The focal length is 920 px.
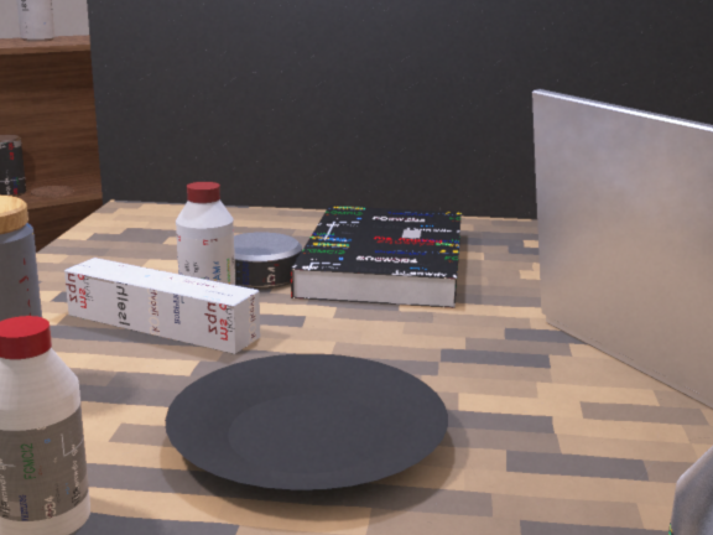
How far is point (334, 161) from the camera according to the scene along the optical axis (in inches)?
45.73

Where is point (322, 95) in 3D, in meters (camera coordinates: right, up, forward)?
(-0.042, 0.211, 1.136)

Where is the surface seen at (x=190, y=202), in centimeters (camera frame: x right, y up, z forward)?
(-15.4, 6.0, 85.3)

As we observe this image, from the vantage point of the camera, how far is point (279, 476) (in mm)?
571

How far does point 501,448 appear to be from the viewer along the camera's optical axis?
625mm

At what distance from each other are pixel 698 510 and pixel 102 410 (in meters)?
0.443

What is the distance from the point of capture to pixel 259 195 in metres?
1.187

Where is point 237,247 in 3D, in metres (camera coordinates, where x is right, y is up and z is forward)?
(-0.119, 0.020, 0.921)

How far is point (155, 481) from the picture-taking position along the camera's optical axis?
1.909 ft

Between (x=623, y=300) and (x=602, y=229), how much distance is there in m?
0.059

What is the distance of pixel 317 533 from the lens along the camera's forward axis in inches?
20.97

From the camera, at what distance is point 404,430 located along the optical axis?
2.065ft

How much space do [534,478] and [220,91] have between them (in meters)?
0.719

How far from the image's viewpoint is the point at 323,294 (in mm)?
883

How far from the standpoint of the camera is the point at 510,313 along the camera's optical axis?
85.7 cm

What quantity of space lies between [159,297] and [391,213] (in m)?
0.360
